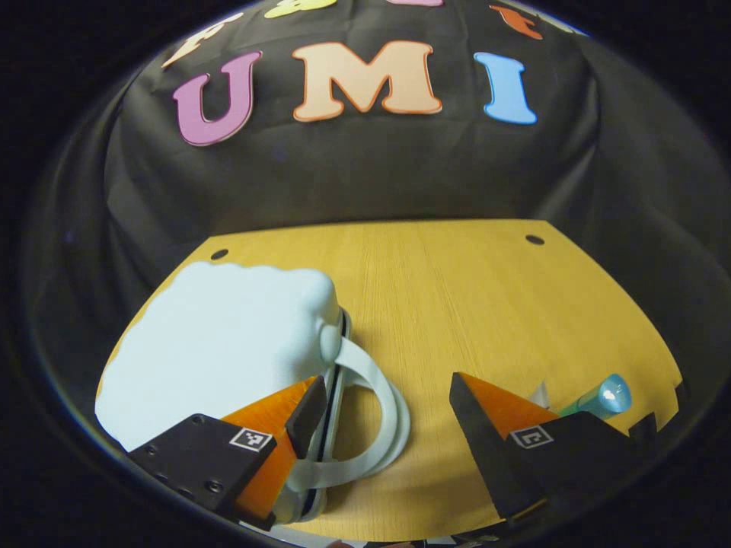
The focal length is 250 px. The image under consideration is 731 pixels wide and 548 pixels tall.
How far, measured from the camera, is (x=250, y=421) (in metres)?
0.083

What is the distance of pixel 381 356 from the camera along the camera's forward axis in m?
0.297

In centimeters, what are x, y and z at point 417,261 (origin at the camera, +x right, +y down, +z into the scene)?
(10.3, -2.9, 47.4)

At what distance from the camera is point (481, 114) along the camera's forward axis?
16.75 inches

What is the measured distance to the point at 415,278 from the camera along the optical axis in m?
0.430

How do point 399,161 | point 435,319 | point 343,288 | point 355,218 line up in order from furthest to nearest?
point 355,218, point 399,161, point 343,288, point 435,319

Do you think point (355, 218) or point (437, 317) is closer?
point (437, 317)

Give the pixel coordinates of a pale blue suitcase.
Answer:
[219, 358]

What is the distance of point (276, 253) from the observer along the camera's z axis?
0.553m

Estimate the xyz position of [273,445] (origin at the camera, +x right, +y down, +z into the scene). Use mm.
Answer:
(-37, 72, 65)

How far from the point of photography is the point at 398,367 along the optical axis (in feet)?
0.915

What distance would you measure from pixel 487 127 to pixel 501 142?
60mm

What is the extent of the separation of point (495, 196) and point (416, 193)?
0.744 ft

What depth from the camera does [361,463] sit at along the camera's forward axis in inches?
5.94

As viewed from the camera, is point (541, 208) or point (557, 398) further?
point (541, 208)

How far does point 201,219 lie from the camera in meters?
0.634

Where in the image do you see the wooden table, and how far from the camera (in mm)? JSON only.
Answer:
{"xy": [432, 289], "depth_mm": 398}

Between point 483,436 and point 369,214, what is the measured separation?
2.016 ft

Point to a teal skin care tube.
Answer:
(596,397)

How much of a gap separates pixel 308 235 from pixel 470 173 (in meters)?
0.458
